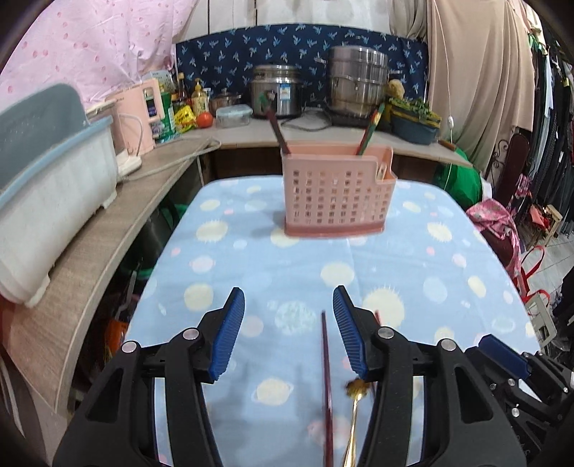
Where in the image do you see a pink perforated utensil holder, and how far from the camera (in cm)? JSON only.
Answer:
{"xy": [337, 194], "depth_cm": 32.3}

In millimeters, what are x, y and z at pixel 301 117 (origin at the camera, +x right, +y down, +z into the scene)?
(65, -539, 932)

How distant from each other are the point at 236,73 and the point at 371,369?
52.62 inches

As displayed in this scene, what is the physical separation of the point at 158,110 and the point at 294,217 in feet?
1.982

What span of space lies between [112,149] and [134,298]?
0.380 m

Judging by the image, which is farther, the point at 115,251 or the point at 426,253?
the point at 426,253

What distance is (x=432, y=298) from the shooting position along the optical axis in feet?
0.875

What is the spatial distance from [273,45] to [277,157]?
27.08 inches

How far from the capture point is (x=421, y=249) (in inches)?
13.47

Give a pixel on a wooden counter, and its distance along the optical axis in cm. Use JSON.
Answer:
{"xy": [108, 259], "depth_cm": 24.8}

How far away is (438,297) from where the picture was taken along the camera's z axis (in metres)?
0.266

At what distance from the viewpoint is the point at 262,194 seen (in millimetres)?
486

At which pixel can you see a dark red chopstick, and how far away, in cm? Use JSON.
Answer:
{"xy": [276, 129], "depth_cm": 25.3}

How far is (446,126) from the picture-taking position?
0.821 metres

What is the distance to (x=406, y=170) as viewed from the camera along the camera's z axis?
83.7 cm

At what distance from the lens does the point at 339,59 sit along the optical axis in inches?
26.23

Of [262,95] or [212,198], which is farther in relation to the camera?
[262,95]

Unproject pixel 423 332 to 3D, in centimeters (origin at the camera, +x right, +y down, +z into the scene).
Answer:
(18.0, 13.1, 23.0)

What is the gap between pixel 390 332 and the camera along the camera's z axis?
2.93 inches

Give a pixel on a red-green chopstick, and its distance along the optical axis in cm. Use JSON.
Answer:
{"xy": [371, 129], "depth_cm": 31.1}

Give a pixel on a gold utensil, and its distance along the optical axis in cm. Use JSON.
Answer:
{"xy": [355, 413], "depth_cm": 16.8}

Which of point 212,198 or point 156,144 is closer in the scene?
point 212,198
